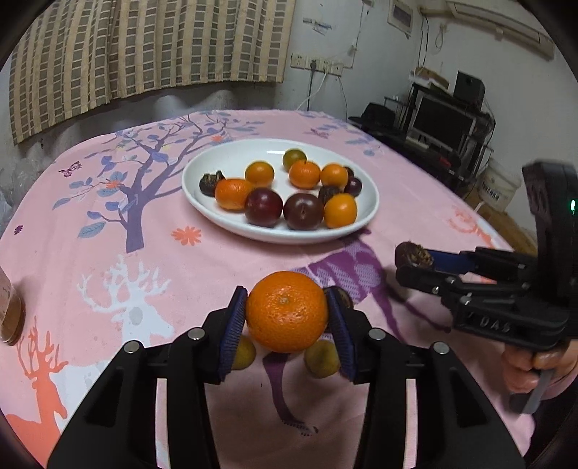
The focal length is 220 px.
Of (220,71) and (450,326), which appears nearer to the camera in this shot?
(450,326)

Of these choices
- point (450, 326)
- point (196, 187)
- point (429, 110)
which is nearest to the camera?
point (450, 326)

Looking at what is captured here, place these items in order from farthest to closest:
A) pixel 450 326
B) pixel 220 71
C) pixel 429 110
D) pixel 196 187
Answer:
1. pixel 429 110
2. pixel 220 71
3. pixel 196 187
4. pixel 450 326

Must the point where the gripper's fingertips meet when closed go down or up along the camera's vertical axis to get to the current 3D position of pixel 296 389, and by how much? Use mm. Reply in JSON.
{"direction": "down", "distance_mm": 69}

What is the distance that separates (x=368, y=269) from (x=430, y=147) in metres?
1.163

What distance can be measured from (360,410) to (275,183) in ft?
0.927

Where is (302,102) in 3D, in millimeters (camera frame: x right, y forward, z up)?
(94, 1072, 749)

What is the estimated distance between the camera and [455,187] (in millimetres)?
809

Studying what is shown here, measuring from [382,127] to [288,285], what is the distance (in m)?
1.282

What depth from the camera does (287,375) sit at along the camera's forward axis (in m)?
0.134

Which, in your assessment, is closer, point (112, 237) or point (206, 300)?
point (206, 300)

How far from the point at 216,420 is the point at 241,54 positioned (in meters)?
1.036

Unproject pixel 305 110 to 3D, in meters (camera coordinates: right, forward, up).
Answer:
(0.113, 1.111, 0.721)

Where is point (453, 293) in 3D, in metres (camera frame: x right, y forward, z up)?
(0.108, 0.110, -0.036)

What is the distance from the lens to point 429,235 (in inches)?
10.48

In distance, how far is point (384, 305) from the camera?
0.183 metres

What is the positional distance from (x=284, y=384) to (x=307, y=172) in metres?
0.244

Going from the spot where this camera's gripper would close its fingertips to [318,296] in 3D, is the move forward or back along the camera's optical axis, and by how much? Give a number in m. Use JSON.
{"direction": "back", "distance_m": 0.020}

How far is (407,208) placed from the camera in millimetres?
307

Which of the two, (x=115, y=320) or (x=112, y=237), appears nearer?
(x=115, y=320)

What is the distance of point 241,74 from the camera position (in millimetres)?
724

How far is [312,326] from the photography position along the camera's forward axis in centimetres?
10.3

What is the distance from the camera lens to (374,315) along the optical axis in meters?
0.176

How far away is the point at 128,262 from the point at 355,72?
1.481 m

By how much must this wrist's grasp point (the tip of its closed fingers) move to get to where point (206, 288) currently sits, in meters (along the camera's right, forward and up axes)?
(-0.067, 0.045, -0.008)

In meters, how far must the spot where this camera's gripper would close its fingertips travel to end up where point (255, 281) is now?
0.062

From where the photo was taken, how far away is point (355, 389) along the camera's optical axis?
12.7 centimetres
